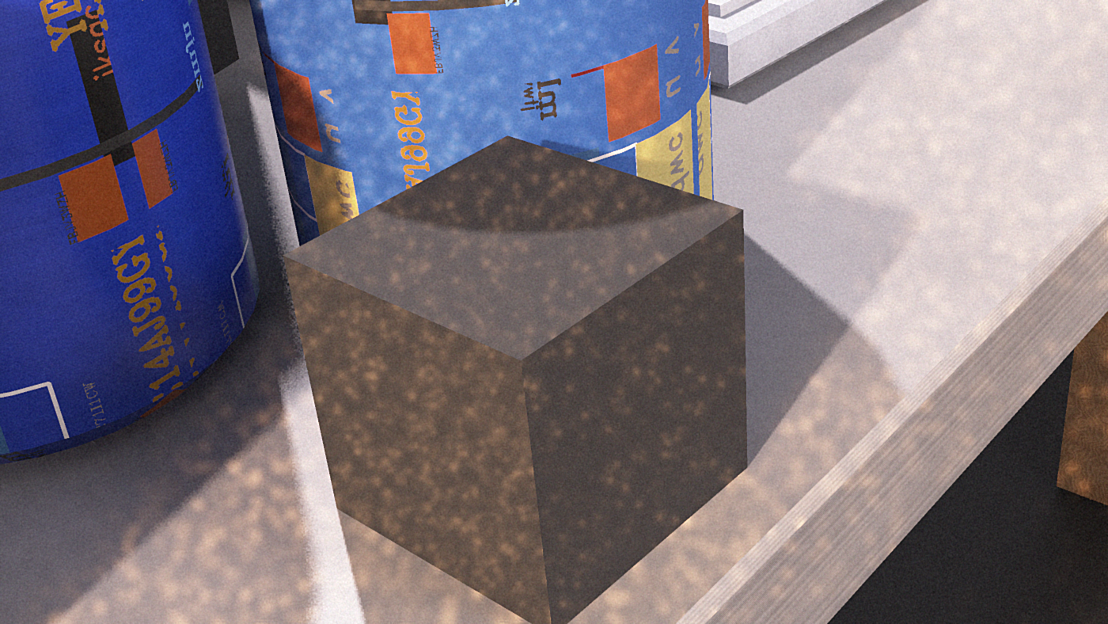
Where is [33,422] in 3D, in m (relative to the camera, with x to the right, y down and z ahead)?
(-0.083, 0.018, 0.226)

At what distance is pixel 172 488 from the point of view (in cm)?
22.6

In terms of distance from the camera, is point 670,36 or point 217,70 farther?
point 217,70

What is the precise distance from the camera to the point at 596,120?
0.234 metres

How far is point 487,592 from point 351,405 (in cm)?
3.2

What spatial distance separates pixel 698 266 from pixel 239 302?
0.097 metres

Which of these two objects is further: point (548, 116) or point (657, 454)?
point (548, 116)

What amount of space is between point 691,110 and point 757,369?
4.7 cm

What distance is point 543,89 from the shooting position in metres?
0.227

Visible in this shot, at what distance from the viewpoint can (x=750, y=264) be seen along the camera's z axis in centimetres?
27.0

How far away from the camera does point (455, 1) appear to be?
0.218 metres

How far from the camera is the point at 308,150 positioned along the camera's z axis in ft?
0.809

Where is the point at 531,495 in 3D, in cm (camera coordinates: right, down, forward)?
(-0.3, 2.3, 17.9)

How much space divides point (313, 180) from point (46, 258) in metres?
0.051

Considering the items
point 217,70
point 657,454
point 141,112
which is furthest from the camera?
point 217,70

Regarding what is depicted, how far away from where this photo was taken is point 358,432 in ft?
0.665

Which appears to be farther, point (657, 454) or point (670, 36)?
point (670, 36)

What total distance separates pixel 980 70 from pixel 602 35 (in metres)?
0.144

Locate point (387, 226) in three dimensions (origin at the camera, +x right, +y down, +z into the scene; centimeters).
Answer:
(-2.3, -1.2, 19.9)

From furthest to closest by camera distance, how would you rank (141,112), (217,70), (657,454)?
(217,70) > (141,112) > (657,454)

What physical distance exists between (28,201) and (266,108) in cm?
14.8

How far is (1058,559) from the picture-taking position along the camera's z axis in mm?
1523

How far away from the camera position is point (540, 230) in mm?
195
